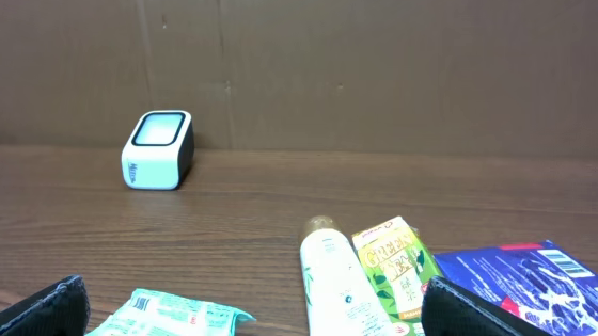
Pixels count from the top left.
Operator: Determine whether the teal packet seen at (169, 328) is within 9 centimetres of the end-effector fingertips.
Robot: No
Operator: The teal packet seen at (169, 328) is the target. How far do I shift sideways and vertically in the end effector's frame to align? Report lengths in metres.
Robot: Left: 0.067 metres; down: 0.158 metres
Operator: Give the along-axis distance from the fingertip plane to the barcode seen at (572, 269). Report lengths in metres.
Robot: 0.133 metres
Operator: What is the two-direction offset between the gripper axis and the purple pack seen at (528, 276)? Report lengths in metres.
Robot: Right: 0.203 metres; down: 0.108 metres
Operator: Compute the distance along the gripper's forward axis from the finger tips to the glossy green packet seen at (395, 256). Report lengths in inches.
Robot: 6.7 inches
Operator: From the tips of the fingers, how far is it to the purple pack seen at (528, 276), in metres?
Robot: 0.263 metres
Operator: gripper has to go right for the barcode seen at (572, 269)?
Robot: Yes
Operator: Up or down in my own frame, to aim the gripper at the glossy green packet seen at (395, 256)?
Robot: Down
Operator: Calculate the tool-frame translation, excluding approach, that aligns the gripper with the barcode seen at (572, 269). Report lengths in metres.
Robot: Right: 0.239 metres; down: 0.105 metres
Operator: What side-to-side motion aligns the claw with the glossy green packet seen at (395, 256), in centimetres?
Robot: Right: 12.2 centimetres
